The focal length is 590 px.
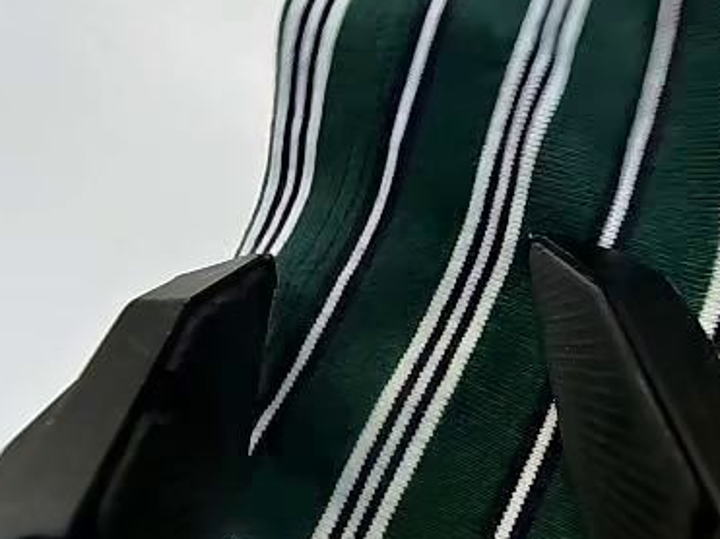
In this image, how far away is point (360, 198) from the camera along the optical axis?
4.55 inches

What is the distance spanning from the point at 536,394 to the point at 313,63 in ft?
0.262

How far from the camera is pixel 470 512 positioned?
0.087 m

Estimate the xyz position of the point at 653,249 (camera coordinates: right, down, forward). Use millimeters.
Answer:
(46, -3, 92)

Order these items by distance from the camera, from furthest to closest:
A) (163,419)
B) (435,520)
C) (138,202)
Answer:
(138,202) → (435,520) → (163,419)

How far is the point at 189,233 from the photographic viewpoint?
6.48 inches

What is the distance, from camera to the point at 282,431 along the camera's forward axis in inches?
4.08

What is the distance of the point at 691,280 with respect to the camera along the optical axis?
8.8cm

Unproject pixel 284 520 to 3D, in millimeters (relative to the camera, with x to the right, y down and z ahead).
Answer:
(-12, 41, 99)

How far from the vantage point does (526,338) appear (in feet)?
0.306

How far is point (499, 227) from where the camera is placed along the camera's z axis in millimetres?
103

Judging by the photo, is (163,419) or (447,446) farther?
(447,446)

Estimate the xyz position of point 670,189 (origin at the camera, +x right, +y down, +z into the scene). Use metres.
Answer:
(0.050, -0.013, 0.093)

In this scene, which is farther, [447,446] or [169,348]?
[447,446]

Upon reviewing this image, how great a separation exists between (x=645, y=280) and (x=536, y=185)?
0.110 feet

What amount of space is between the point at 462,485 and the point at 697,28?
0.084 m

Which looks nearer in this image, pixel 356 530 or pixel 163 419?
pixel 163 419

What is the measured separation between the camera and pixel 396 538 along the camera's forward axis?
0.091 metres

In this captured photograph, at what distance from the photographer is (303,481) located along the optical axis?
10.0 cm

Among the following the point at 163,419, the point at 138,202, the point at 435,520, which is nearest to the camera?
the point at 163,419

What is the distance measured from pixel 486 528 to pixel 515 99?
0.235 feet

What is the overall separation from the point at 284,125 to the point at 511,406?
0.076 metres
